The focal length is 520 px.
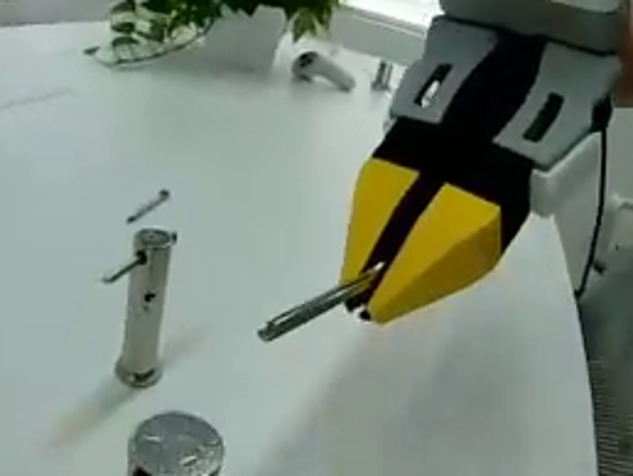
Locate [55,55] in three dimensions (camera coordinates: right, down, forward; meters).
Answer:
(-0.414, -0.315, 0.743)

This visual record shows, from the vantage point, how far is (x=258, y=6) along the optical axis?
0.828 metres

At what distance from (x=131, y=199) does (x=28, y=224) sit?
0.078 m

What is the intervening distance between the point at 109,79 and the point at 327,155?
328mm

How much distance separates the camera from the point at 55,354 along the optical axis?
18.8 centimetres

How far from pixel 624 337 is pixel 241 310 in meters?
0.273

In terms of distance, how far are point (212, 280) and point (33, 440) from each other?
0.450 ft

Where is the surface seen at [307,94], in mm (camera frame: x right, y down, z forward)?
(-7, -236, 840)

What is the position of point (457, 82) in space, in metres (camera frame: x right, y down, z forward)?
(0.055, -0.057, 0.183)

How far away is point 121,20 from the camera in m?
0.793

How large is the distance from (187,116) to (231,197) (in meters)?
0.216

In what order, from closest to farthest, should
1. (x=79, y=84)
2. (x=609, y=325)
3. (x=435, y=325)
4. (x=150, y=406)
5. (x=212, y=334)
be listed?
(x=150, y=406) < (x=212, y=334) < (x=435, y=325) < (x=609, y=325) < (x=79, y=84)

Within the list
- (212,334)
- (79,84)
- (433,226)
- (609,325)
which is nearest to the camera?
(433,226)

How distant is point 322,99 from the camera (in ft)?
2.741

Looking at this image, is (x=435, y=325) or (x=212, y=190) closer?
(x=435, y=325)

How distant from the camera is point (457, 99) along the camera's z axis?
7.13 inches

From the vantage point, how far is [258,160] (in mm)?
468

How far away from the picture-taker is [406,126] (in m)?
0.182

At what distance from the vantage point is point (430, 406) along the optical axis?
23.1 centimetres

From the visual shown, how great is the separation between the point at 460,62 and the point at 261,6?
28.94 inches

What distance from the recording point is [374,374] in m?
0.240

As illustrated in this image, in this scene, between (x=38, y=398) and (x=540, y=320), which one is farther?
(x=540, y=320)

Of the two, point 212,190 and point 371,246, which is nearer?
point 371,246
